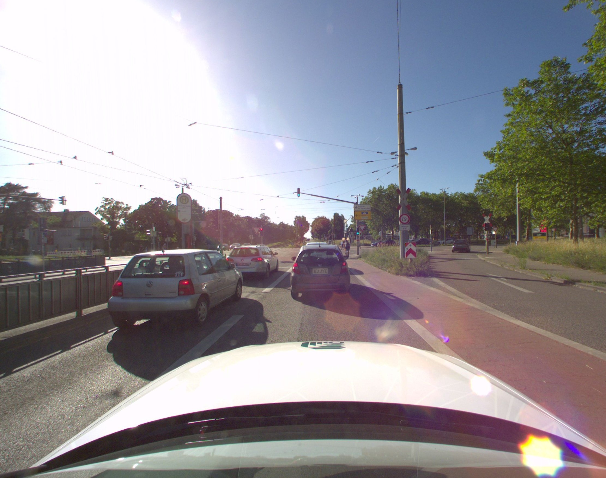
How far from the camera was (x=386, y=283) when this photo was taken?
963cm

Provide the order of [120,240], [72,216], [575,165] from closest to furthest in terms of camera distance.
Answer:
[575,165]
[120,240]
[72,216]

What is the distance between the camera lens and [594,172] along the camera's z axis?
643 inches

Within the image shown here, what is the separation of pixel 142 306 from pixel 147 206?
70620mm

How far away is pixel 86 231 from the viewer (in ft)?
228

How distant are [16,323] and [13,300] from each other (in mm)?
382

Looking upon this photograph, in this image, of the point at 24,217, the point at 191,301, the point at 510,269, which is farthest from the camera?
the point at 24,217

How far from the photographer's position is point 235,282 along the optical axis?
6.91 metres

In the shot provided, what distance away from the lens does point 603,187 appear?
17658 millimetres

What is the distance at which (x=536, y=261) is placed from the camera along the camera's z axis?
15100 mm

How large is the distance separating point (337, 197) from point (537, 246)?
53.3 feet

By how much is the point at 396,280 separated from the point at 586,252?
1088cm

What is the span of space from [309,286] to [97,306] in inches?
198

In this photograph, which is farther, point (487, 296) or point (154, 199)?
point (154, 199)

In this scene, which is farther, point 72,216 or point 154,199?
point 72,216

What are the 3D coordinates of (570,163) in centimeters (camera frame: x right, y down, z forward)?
(1896, -526, 1754)

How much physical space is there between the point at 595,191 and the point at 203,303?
29.6m

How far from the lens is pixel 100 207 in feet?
213

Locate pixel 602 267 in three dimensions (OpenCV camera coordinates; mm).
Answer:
(12372, 1172, 10130)

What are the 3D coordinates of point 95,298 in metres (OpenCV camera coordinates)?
(-4.58, 1.32, 6.17)

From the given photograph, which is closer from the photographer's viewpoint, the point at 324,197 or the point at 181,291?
the point at 181,291

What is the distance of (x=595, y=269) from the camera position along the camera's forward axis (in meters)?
10.4

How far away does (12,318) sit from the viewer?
182 inches
